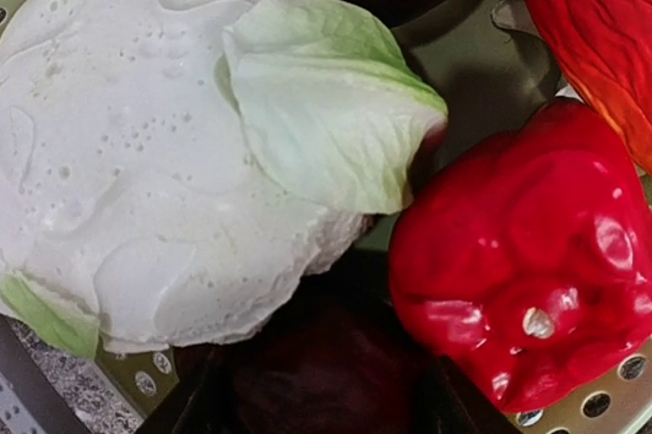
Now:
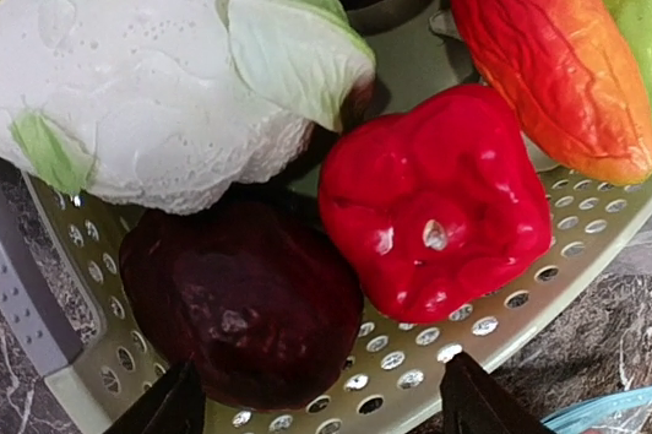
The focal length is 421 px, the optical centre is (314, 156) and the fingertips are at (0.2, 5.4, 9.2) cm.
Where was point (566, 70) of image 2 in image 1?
out of view
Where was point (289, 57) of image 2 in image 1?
[331, 134]
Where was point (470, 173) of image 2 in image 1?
[582, 254]
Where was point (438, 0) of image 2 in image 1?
out of view
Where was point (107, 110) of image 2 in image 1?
[101, 258]
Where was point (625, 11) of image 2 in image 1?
out of view
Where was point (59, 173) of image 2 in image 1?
[65, 338]
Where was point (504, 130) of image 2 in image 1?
[625, 191]
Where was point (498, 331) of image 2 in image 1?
[614, 410]
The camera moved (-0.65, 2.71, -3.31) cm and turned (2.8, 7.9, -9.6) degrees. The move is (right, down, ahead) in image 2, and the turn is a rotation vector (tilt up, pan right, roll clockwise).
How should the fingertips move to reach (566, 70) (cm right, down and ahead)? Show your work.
Same point in image 1: out of view, so can't triangulate
Depth by eye ≈ 11.1 cm
Right of the camera ≈ 7.7 cm
Down from the camera ≈ -2.6 cm
From the fingertips = (right, down, depth) - fingertips = (7.7, -2.6, 11.1) - (0.2, 5.4, 9.2) = (7.5, -8.0, 1.9) cm
Between the fingers? no
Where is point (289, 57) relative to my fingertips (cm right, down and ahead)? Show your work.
Same point in image 1: (331, 134)
Lens distortion: small
With the camera's turn undone = (331, 134) rotated by (-2.8, -7.9, 9.6) degrees = (275, 153)
Shift in y = 153 - 57 = 96 px
Pixels from centre = 153 - 156 = -3 px
Depth = (focal length * move down - pixels from centre * move ahead) / shift = (421 * 2.71 - (-3) * (-3.31)) / 96 = (1140.91 - 9.93) / 96 = 1130.98 / 96 = 11.8 cm
Right of the camera = (x - centre x) * depth / focal length = (289 - 314) * 11.8 / 421 = -0.7 cm
Down from the camera = (y - centre y) * depth / focal length = (57 - 156) * 11.8 / 421 = -2.8 cm
From the fingertips = (right, down, depth) - fingertips = (-0.7, -2.8, 11.8) - (0.2, 5.4, 9.2) = (-0.9, -8.2, 2.6) cm
Between the fingers? no
